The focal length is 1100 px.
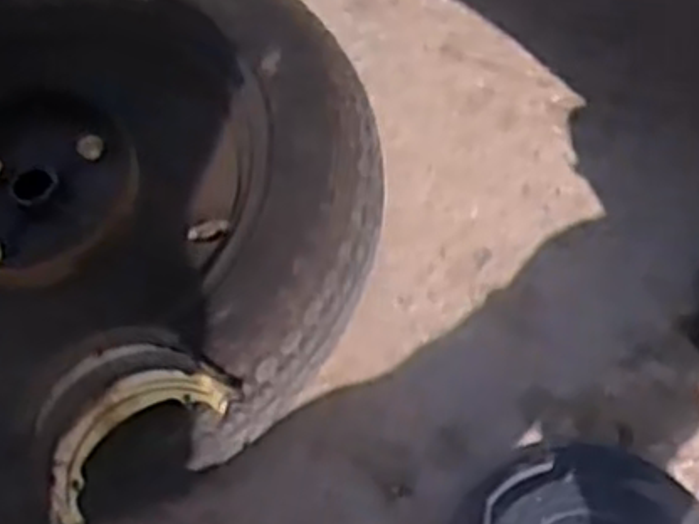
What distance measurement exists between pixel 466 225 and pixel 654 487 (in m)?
0.222

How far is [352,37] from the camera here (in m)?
0.855

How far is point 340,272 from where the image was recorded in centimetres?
66.7

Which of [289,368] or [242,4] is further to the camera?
[242,4]

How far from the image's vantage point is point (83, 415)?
589 millimetres

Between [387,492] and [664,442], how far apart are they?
6.79 inches

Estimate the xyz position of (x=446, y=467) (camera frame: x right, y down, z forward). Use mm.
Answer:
(59, 125, 667)

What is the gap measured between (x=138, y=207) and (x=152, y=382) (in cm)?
18.1

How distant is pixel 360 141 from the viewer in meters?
0.705

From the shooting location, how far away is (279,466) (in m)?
0.682

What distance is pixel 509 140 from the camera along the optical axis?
786 mm

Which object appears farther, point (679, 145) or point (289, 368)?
point (679, 145)

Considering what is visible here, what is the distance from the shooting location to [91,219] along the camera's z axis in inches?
30.34

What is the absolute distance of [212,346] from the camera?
0.636m

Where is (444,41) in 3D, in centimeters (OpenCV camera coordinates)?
(7.3, -16.9, 84.1)

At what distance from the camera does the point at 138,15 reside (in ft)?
2.615

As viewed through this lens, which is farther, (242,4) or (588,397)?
(242,4)

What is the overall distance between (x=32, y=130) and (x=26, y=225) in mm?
72

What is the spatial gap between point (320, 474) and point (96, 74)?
32.7 cm

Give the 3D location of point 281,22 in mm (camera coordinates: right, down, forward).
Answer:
(-46, -166, 765)

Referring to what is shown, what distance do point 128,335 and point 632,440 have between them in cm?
30.7

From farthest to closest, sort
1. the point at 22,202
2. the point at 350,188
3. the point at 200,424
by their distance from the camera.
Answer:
the point at 22,202 → the point at 350,188 → the point at 200,424

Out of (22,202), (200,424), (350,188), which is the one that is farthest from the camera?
(22,202)
